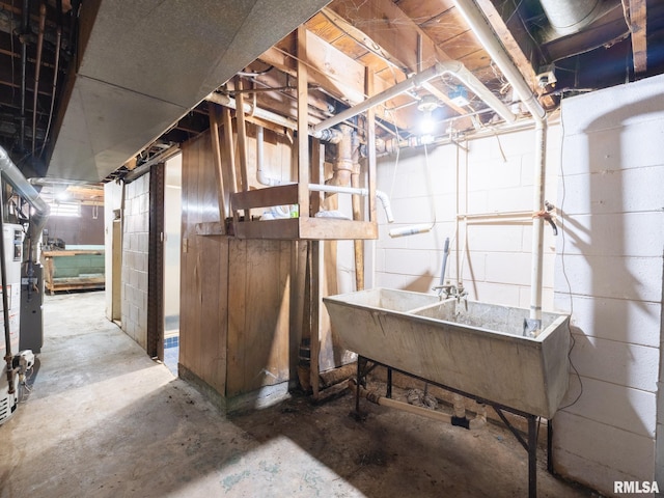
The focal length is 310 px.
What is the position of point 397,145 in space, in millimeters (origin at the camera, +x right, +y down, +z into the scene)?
(595, -933, 2766)

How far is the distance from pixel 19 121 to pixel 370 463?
4010 millimetres

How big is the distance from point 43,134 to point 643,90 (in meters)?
4.66

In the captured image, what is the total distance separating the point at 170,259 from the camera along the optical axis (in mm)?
4094

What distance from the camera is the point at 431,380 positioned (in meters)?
1.79

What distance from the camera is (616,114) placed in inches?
65.1

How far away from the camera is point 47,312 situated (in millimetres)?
5441

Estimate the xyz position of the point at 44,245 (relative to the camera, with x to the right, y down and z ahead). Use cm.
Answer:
(-728, -9, 774)

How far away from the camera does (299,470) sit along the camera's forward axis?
179 cm

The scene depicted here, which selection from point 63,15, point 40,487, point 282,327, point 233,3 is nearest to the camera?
point 233,3

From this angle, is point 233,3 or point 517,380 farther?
point 517,380

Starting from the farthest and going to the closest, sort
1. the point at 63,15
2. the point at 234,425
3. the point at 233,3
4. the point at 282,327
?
1. the point at 282,327
2. the point at 234,425
3. the point at 63,15
4. the point at 233,3

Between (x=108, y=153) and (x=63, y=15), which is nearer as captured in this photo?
(x=63, y=15)

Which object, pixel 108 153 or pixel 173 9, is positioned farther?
pixel 108 153

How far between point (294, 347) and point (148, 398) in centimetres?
129

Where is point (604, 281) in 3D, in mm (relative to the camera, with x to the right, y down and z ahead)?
(1499, 180, 1685)

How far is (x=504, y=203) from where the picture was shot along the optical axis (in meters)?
2.29

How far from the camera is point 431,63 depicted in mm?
1763

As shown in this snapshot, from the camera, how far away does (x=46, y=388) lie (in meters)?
2.76

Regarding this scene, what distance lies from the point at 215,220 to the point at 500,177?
7.42 ft

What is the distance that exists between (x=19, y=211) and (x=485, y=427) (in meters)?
5.12

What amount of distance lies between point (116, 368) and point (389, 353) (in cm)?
295

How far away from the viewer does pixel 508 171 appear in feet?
7.43
